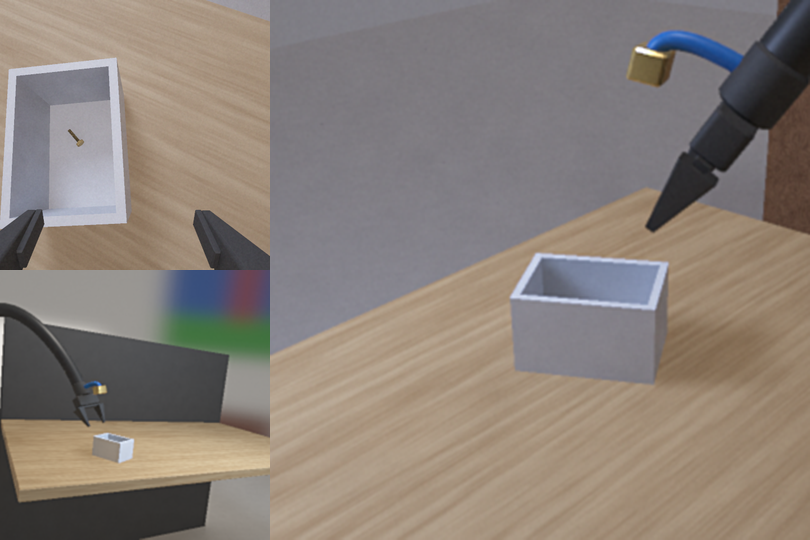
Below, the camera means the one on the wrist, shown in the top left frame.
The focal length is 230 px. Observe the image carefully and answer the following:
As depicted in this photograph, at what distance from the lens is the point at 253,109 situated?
0.208 meters

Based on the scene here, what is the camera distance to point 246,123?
20.6cm

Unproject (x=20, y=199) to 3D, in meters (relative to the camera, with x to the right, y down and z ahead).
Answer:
(-0.077, 0.044, 0.147)

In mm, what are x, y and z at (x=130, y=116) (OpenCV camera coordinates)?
(-5, -17, 210)

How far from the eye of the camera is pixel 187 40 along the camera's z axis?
0.226 metres

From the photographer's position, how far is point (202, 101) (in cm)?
21.1

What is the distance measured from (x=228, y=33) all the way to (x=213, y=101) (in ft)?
0.238

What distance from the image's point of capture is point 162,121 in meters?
0.208

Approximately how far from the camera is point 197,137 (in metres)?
0.204

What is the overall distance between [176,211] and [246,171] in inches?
2.67

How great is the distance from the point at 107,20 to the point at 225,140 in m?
0.168

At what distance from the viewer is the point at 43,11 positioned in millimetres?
240

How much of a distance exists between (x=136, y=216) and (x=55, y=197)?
0.073 m

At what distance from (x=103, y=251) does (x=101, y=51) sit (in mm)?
185

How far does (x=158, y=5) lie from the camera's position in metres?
0.236

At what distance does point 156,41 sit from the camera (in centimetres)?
22.7

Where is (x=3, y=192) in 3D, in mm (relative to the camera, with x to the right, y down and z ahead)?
(-82, 36, 136)
